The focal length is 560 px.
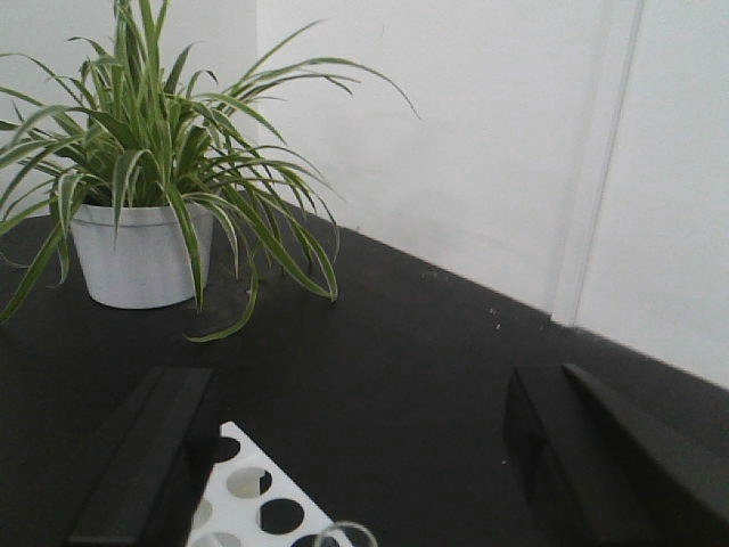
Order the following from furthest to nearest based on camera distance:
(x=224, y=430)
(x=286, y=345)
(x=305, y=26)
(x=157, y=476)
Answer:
(x=305, y=26)
(x=286, y=345)
(x=224, y=430)
(x=157, y=476)

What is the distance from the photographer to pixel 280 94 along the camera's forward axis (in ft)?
3.427

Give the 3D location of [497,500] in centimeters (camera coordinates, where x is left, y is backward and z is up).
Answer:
(-9.8, -41.9, -18.1)

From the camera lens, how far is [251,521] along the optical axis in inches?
10.65

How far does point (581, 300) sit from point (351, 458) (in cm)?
36.8

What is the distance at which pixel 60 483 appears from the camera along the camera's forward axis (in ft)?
0.259

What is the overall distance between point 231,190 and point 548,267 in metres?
0.393

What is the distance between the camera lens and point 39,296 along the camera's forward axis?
0.666 m

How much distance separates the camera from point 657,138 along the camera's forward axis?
0.578m

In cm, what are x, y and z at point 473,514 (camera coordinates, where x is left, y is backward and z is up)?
(-7.7, -40.4, -18.4)

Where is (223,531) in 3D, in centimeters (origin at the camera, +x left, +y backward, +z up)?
(6.6, -26.4, -12.8)

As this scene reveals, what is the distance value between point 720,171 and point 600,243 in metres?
0.141

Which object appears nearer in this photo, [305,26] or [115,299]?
[115,299]

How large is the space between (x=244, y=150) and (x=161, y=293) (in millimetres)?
190

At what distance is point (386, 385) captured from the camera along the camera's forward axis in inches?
21.59

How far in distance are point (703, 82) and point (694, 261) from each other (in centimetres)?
17.5

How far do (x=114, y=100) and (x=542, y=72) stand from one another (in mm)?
481

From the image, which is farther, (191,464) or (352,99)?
(352,99)

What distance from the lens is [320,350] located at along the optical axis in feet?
1.970

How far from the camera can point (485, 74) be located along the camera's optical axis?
0.713 meters

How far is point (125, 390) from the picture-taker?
516mm

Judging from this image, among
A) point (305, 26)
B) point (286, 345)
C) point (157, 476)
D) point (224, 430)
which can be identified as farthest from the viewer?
point (305, 26)

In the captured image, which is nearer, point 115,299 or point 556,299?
point 115,299
